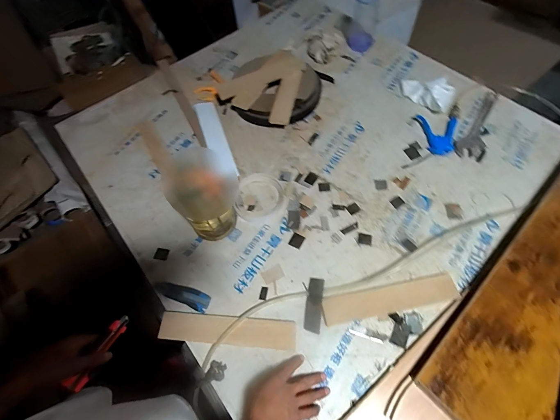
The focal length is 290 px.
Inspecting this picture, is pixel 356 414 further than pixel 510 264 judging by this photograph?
No

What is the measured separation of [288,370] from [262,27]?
126.2cm

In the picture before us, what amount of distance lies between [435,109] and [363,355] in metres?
0.76

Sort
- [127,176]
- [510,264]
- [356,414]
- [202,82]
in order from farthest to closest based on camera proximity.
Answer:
[202,82] → [127,176] → [510,264] → [356,414]

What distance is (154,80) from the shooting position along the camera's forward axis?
109.3 cm

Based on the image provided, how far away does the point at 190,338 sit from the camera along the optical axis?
0.64 metres

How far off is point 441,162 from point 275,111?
502 mm

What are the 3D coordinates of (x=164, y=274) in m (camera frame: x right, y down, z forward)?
(-0.280, 0.157, 0.711)

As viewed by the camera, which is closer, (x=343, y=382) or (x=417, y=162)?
(x=343, y=382)

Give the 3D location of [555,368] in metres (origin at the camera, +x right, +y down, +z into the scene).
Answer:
(0.500, 0.289, 0.532)

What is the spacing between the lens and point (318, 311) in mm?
647

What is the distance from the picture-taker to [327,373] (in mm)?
599

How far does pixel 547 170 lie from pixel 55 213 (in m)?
2.13

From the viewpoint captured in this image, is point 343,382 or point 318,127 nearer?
point 343,382

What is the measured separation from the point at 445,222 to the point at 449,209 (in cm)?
4.1

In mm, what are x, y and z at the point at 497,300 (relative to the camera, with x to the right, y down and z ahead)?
(448, 186, 604)

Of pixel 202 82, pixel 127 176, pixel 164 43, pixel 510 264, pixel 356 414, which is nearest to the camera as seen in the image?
pixel 356 414

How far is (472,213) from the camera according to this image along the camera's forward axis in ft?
2.44

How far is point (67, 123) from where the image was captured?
3.218ft

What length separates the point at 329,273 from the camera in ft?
2.29

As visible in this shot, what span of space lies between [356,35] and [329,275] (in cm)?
91.9

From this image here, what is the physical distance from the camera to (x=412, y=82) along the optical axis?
0.98 meters

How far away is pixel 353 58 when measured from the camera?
1.10 metres
